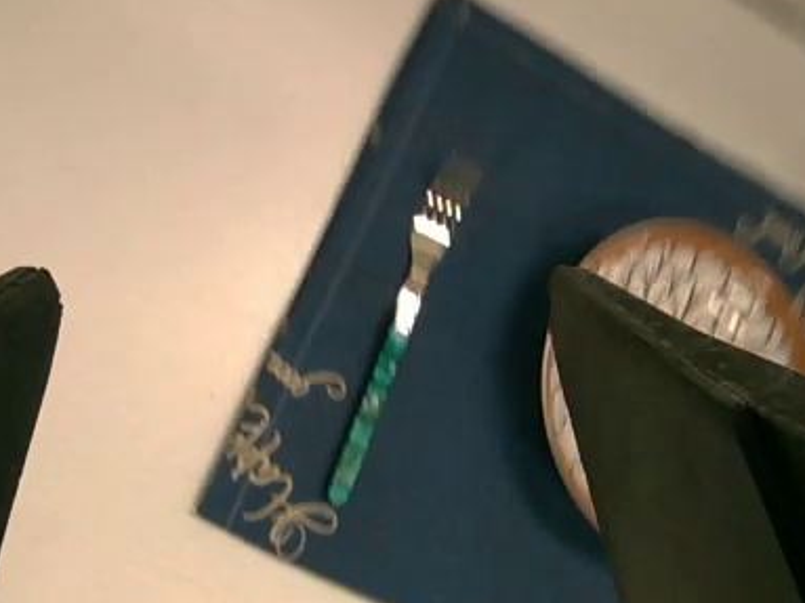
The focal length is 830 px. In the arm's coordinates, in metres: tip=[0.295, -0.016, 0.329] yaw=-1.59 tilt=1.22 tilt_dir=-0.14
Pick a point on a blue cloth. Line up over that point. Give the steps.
Blue cloth: at (461, 530)
Spot straight below the gripper: (134, 398)
Error right in the picture ≈ 0.187 m
Error up in the picture ≈ -0.070 m
Picture right, in the arm's axes = (cos(yaw), sin(yaw)) = (cos(-1.59), sin(-1.59)) = (-0.019, -1.000)
Picture up, in the arm's axes = (-sin(yaw), cos(yaw)) = (1.000, -0.019)
Move = error right × picture right + error up × picture up = 0.187 × (-0.019, -1.000) + (-0.070) × (1.000, -0.019) = (-0.074, -0.186) m
New position = tip + move = (0.295, -0.016) + (-0.074, -0.186) = (0.221, -0.202) m
Distance to move = √((-0.074)² + (-0.186)²) = 0.200 m
Lined up already (within 0.02 m)? 0.200 ≥ 0.02, so no
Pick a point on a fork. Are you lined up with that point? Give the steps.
Fork: at (450, 188)
Spot straight below the gripper: (134, 398)
Error right in the picture ≈ 0.186 m
Error up in the picture ≈ 0.134 m
Picture right, in the arm's axes = (cos(yaw), sin(yaw)) = (cos(-1.59), sin(-1.59)) = (-0.019, -1.000)
Picture up, in the arm's axes = (-sin(yaw), cos(yaw)) = (1.000, -0.019)
Move = error right × picture right + error up × picture up = 0.186 × (-0.019, -1.000) + 0.134 × (1.000, -0.019) = (0.130, -0.189) m
New position = tip + move = (0.295, -0.016) + (0.130, -0.189) = (0.425, -0.205) m
Distance to move = √(0.130² + (-0.189)²) = 0.229 m
Lined up (within 0.02 m)? 0.229 ≥ 0.02, so no
